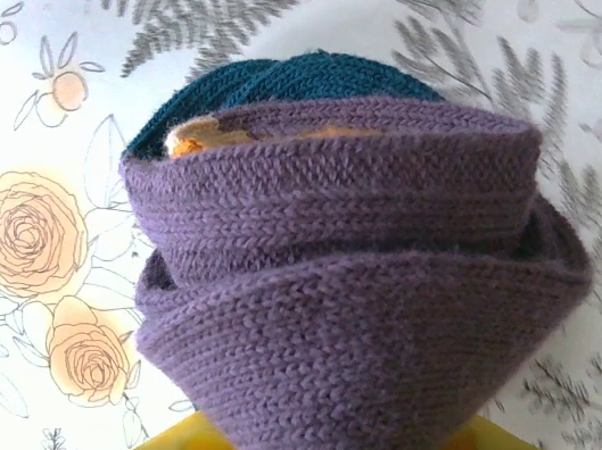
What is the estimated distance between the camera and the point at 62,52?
12.8 centimetres

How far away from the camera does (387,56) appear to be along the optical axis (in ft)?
0.371

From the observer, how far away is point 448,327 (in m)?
0.050

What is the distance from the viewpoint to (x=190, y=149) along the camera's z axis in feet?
0.222

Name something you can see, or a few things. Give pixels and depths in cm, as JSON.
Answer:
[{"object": "purple sock", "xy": [353, 310], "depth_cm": 4.8}]

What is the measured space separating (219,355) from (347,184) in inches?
1.01

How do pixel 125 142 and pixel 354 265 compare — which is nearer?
pixel 354 265

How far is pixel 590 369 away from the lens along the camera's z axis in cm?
10.9

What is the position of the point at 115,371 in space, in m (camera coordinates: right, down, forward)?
(-0.055, 0.043, 0.132)

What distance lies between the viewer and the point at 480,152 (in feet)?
0.177

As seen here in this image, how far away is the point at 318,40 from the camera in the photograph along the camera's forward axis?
11.6 centimetres

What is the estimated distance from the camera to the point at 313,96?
78 mm

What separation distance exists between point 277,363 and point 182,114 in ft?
0.171

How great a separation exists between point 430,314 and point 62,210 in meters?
0.118

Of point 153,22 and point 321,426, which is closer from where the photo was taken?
point 321,426

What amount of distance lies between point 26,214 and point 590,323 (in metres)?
0.159

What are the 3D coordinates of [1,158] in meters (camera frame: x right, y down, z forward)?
(-0.087, -0.019, 0.133)
